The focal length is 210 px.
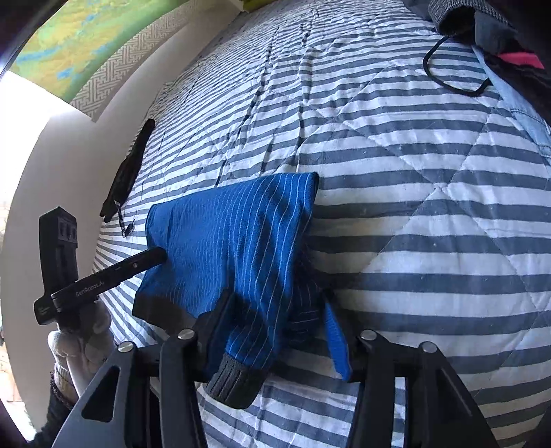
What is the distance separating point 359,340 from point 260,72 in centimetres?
36.0

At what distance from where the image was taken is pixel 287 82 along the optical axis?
21.4 cm

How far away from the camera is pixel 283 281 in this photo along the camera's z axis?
11.1cm

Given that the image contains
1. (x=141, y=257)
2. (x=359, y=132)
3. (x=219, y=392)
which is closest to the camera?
(x=219, y=392)

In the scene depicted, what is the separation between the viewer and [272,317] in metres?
0.107

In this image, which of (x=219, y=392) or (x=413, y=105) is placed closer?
(x=219, y=392)

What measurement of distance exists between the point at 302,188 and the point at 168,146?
1.226 feet

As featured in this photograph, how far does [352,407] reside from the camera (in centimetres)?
9.4

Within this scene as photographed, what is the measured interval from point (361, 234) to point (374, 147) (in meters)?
0.068

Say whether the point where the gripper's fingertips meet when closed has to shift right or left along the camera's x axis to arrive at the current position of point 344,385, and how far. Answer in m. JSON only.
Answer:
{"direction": "right", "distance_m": 0.042}

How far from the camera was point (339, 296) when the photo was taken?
0.405 feet

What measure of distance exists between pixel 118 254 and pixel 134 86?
28.45 inches

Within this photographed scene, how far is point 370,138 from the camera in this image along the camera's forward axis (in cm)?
13.8

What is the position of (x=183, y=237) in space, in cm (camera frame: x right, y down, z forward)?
(-8.3, 0.2, 17.7)

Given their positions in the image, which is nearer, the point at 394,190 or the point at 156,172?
the point at 394,190

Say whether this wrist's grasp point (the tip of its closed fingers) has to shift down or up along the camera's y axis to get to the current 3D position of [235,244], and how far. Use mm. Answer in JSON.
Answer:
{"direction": "up", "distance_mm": 31}

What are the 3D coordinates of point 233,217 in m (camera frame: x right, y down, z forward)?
(-0.028, -0.012, 0.138)

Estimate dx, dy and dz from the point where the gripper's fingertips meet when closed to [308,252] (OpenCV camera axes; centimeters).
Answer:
(2.0, -2.6, 0.7)

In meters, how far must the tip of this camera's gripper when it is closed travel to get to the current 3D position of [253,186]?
0.071

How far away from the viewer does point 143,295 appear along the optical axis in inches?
7.12

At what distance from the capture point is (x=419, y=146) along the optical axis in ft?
0.375

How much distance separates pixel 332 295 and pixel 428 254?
0.209 feet

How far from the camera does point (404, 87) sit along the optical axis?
0.128 meters

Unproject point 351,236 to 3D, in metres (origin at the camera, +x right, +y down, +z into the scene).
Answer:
(0.049, 0.000, 0.129)

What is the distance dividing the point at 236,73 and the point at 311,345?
43.2cm

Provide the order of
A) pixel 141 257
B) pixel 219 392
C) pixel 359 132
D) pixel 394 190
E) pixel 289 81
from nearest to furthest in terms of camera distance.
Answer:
pixel 219 392 < pixel 394 190 < pixel 359 132 < pixel 141 257 < pixel 289 81
